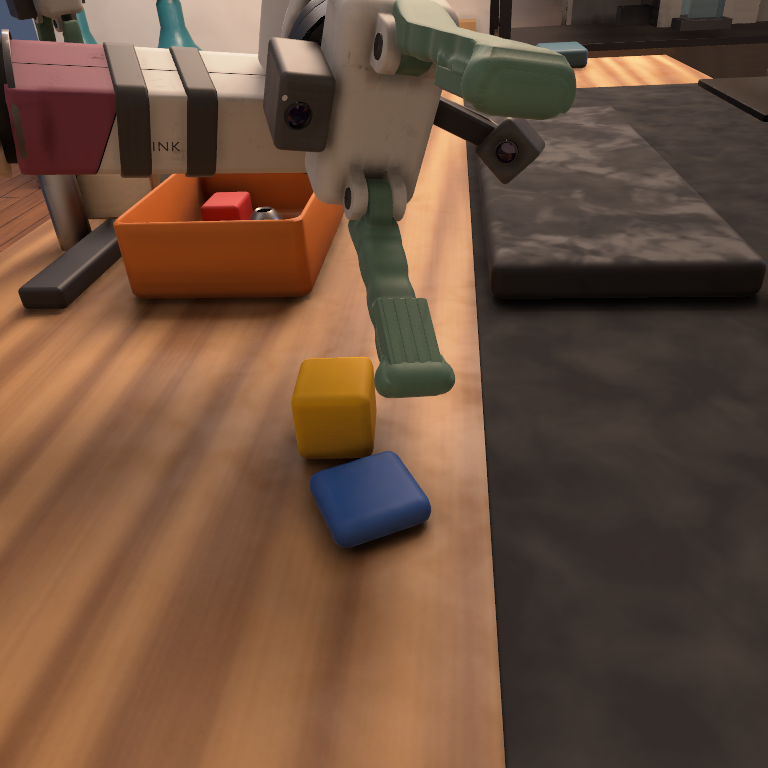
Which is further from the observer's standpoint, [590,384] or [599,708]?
[590,384]

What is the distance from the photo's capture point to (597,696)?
0.221m

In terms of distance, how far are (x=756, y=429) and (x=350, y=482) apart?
0.669 ft

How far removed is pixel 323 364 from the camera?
0.341m

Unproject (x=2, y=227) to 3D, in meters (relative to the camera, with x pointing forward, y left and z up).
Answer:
(3.043, 1.724, 0.707)

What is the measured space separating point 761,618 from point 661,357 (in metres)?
0.185

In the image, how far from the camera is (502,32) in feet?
9.353

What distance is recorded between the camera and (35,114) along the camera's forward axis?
0.313m

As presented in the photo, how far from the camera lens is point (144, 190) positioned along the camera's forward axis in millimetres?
603

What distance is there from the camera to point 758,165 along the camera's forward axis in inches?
27.85

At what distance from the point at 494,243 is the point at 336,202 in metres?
0.214

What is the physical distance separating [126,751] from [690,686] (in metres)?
0.185

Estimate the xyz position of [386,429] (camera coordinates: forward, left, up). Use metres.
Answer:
(0.356, -0.001, -0.024)

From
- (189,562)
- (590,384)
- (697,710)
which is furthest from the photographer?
(590,384)

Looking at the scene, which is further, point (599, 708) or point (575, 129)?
point (575, 129)

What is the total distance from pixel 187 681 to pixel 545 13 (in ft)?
13.771

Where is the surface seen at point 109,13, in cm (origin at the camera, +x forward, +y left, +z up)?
(390.3, 159.1, 214.8)

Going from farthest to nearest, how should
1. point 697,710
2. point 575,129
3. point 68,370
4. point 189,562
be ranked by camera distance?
point 575,129, point 68,370, point 189,562, point 697,710

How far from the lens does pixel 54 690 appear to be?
0.237 metres

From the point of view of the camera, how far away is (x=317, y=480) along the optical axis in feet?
0.996

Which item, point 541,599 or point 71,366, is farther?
point 71,366

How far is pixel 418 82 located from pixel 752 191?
0.503m

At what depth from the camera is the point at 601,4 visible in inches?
137.64
